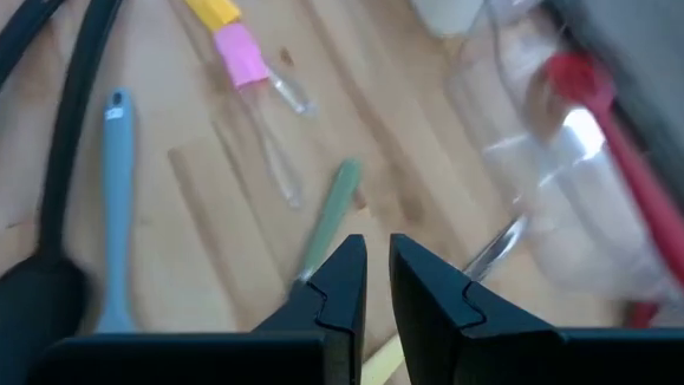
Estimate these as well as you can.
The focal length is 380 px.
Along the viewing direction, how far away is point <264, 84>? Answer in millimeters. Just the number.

338

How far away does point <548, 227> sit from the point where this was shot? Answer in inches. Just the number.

13.4

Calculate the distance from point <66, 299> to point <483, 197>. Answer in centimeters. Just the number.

33.0

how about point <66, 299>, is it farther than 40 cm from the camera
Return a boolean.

false

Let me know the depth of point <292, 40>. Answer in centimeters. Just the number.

35.3

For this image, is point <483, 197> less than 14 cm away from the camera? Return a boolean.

false

